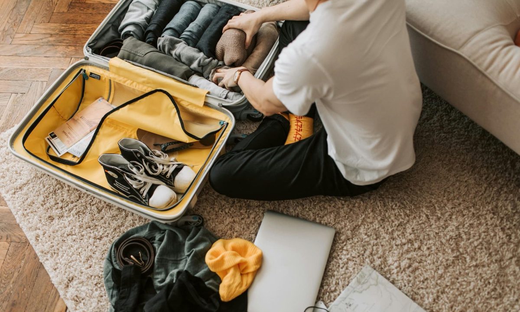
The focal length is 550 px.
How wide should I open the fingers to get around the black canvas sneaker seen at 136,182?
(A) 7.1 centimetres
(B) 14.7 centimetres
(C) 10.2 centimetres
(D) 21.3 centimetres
C
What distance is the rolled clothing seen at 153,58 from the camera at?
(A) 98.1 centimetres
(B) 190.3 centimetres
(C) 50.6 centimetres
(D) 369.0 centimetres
B
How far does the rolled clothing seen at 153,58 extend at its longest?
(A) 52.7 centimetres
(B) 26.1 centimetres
B
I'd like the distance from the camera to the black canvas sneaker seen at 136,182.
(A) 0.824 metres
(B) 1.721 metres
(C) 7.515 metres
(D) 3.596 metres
B
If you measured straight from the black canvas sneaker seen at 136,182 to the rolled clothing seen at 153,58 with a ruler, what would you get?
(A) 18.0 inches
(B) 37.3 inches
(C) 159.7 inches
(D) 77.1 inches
A
